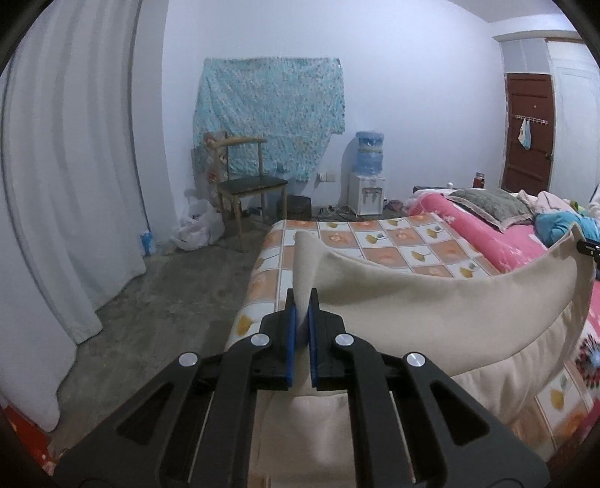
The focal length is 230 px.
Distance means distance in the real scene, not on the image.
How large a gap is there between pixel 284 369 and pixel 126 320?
1.296m

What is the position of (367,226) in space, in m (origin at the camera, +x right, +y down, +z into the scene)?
(0.201, -0.041, 0.692)

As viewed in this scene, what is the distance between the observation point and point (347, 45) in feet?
4.956

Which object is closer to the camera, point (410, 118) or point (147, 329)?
point (147, 329)

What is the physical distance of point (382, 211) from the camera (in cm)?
211.9

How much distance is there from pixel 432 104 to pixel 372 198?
1219 millimetres

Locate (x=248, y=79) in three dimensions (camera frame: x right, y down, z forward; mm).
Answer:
(-474, -1401, 1638)

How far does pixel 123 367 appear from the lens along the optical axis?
25.67 inches

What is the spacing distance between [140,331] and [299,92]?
2096 millimetres

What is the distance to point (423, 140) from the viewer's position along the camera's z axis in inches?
76.16

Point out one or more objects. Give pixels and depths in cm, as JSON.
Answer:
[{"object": "cream coat", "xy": [431, 308], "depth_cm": 16.7}, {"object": "bed", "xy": [379, 240], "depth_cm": 61.2}]

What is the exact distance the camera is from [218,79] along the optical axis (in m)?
1.594

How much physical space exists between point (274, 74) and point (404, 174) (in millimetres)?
1564

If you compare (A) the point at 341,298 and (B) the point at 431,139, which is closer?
(A) the point at 341,298

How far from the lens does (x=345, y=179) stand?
211.1 centimetres

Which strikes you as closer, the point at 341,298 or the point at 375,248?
the point at 341,298

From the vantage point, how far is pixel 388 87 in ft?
5.599

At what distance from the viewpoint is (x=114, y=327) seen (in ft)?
2.735
